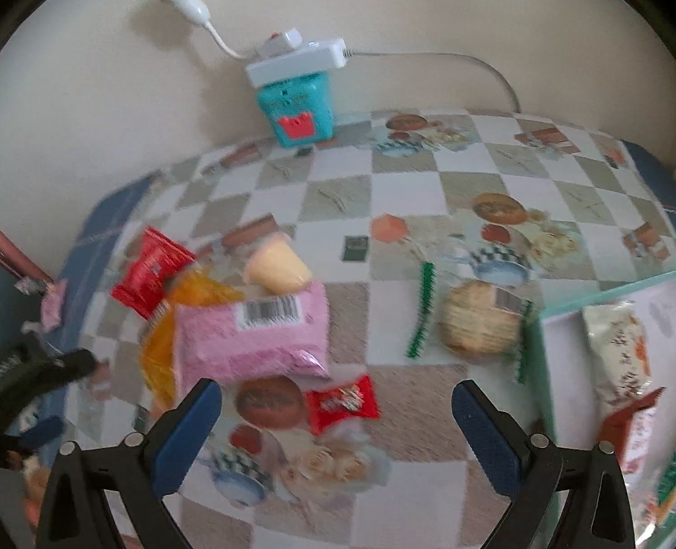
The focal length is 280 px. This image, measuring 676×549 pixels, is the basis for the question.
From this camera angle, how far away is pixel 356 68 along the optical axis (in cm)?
28.9

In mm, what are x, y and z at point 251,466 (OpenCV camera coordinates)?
(-57, 125, 143)

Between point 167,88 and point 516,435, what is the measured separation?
51.7 centimetres

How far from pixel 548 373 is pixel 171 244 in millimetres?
329

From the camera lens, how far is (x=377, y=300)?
0.190 meters

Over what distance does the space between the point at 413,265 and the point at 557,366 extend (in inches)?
5.01

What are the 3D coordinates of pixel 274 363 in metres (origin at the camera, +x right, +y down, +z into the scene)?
(-0.036, 0.049, 0.147)

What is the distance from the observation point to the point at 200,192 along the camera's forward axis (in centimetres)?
32.5

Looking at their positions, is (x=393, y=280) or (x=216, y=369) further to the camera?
(x=393, y=280)

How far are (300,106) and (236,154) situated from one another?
0.442ft

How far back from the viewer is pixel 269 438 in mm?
153

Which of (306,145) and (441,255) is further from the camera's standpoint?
(306,145)

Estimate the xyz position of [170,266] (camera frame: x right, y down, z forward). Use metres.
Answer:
(-0.158, -0.010, 0.230)

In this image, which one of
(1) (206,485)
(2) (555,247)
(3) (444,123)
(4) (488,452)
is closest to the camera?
(4) (488,452)

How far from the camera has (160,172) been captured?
1.327ft

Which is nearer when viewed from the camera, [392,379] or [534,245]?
[392,379]

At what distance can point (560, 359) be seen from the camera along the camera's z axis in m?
0.132

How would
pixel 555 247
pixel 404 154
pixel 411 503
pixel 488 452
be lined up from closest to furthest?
1. pixel 488 452
2. pixel 411 503
3. pixel 555 247
4. pixel 404 154

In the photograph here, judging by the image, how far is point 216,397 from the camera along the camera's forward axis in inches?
3.61

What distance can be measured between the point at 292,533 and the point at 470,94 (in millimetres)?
495

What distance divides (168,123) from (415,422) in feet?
1.698

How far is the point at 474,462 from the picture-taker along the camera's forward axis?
4.71 inches

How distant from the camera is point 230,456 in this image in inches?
5.88
